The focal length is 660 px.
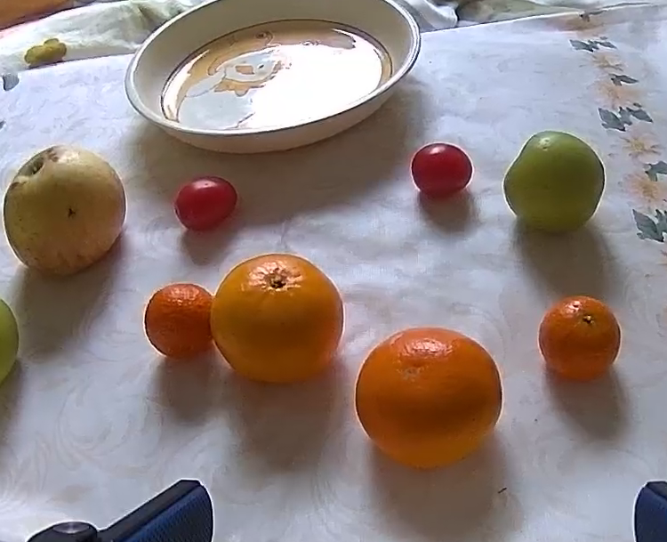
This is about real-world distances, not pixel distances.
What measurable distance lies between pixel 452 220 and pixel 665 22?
28.3 cm

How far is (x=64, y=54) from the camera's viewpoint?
2.709 feet

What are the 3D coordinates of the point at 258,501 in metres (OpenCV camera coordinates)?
(-0.032, 0.092, 0.256)

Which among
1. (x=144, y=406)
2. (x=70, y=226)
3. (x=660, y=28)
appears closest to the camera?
(x=144, y=406)

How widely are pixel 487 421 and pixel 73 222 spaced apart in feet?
0.735

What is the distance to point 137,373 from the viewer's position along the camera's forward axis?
0.998 ft

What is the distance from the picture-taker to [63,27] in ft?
2.774

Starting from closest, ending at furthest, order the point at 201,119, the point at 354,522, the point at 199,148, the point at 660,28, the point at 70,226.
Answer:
the point at 354,522 < the point at 70,226 < the point at 199,148 < the point at 201,119 < the point at 660,28

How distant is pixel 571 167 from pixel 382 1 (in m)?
0.217

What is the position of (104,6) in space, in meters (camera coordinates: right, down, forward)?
(-0.333, -0.378, 0.856)

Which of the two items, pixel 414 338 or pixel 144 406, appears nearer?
pixel 414 338

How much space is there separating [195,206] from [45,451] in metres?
0.147

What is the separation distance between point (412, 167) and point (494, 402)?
0.516 feet

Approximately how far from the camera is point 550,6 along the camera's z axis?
0.855 meters

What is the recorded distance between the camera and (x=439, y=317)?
308 millimetres

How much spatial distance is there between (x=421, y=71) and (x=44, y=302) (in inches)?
11.15

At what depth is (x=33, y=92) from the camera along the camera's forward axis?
1.599 ft

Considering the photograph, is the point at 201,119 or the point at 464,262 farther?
the point at 201,119

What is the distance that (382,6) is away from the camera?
448 mm

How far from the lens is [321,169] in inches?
15.04

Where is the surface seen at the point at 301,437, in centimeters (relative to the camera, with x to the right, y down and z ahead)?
(-1.4, 7.0, 27.4)

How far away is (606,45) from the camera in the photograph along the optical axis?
457mm

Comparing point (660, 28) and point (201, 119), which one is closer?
point (201, 119)
